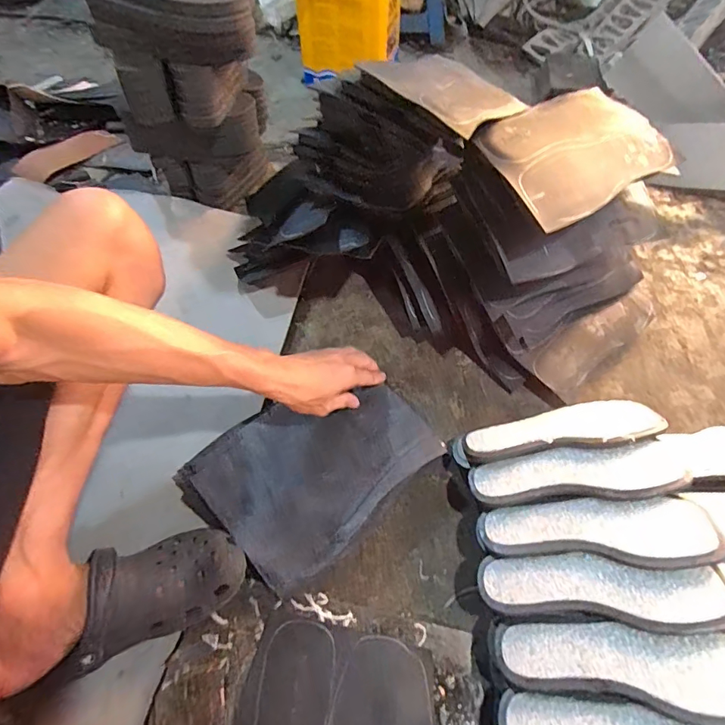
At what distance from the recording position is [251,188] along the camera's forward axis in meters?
0.984

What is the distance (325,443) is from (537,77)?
1.249 meters

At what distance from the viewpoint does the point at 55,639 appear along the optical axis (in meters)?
0.438

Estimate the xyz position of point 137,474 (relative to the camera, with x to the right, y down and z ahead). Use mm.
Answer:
(-301, 150, 607)

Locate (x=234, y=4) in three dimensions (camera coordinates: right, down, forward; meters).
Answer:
(-0.187, -0.524, 0.665)

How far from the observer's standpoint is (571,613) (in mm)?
475

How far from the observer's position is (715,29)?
1174 mm

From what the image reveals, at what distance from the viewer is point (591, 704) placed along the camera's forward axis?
43.4 centimetres

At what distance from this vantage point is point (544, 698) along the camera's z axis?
445mm

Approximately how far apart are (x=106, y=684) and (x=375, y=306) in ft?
2.026

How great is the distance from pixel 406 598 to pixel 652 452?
34.2cm

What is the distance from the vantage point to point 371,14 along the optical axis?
3.754ft

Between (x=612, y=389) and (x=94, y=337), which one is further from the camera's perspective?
(x=612, y=389)

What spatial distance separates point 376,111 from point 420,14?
1137 mm

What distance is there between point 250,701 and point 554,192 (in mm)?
648

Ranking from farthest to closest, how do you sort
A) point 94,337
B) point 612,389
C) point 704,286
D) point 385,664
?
point 704,286
point 612,389
point 385,664
point 94,337

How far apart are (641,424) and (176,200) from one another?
2.953ft

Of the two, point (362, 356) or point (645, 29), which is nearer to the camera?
point (362, 356)

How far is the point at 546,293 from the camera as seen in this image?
2.194 ft

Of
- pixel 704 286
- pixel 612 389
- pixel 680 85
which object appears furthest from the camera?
pixel 680 85

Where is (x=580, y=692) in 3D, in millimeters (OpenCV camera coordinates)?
(211, 319, 439)

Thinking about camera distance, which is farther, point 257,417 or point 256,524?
point 257,417

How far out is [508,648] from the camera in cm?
46.8
